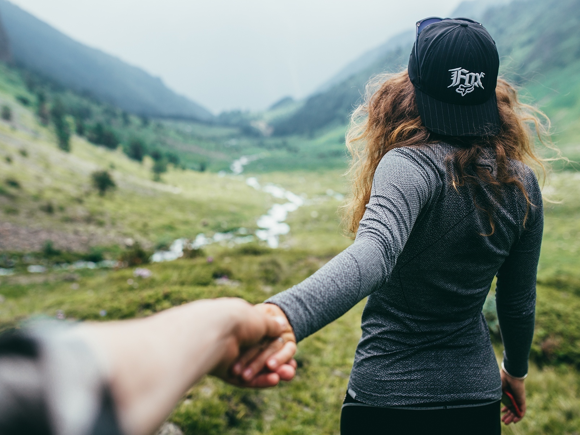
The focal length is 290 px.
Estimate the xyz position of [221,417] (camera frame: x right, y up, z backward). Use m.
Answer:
(-0.90, -2.65, -3.93)

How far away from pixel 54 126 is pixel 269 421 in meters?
66.7

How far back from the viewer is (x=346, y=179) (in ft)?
8.56

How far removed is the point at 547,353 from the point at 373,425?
597 centimetres

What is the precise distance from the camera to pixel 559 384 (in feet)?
15.2

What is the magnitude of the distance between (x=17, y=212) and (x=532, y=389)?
30417mm

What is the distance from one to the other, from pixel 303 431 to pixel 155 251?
77.1 feet

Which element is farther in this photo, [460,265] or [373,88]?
[373,88]

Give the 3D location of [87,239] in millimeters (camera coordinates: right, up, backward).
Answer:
(-15873, -1744, -23440)

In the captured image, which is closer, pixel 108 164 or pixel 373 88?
pixel 373 88

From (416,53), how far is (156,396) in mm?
2027

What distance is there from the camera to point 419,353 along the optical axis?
5.41 feet

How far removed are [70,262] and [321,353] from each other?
20561mm

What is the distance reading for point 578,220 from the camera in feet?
71.3

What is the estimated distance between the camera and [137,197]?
36964 millimetres

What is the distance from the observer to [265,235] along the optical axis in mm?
31299

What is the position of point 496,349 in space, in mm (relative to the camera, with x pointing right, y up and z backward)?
(4282, -2726, -5995)

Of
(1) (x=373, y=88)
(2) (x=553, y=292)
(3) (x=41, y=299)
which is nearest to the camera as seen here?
(1) (x=373, y=88)

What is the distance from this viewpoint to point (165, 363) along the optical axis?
0.82 m

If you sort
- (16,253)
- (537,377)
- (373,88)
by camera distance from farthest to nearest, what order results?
(16,253)
(537,377)
(373,88)

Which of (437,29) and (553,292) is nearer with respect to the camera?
(437,29)

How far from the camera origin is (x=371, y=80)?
2.34 meters

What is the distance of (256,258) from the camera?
12064 mm
